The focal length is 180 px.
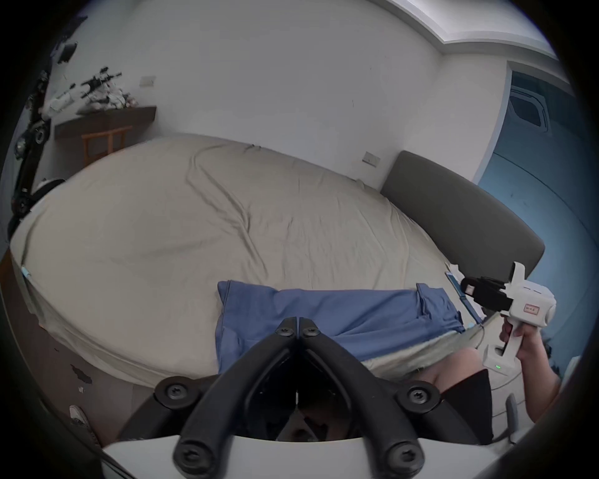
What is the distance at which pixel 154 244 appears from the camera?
11.10 inches

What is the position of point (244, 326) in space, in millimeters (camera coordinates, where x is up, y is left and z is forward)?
(-127, 82, 234)

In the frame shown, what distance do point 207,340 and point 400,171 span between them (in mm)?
1779

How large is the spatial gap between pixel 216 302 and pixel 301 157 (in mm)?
1416

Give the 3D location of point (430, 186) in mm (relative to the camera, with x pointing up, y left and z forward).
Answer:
(401, -983, 1060)

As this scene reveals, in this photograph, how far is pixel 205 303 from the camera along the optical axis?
24.6 cm

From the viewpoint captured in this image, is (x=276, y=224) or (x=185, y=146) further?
(x=185, y=146)

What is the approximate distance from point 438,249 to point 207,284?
49.63 inches

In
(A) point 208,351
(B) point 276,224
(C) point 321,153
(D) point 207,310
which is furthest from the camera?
(C) point 321,153

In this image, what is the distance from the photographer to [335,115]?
1.205 meters

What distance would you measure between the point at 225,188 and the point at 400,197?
4.639 ft

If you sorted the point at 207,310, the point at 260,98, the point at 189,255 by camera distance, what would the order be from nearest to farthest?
the point at 207,310, the point at 189,255, the point at 260,98

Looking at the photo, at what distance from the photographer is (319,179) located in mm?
1076

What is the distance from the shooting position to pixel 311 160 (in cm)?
143.6

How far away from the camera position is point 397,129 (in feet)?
4.241

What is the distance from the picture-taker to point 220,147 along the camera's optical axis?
3.180ft

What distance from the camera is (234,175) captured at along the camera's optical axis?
672mm

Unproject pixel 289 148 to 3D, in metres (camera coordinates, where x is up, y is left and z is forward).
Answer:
(0.765, 0.082, 1.348)

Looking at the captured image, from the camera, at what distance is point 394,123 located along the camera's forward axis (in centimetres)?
125.2

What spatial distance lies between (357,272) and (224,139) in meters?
1.360

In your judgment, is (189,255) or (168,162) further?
(168,162)

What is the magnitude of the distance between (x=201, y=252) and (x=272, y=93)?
1.360 metres

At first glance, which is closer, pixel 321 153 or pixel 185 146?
pixel 185 146
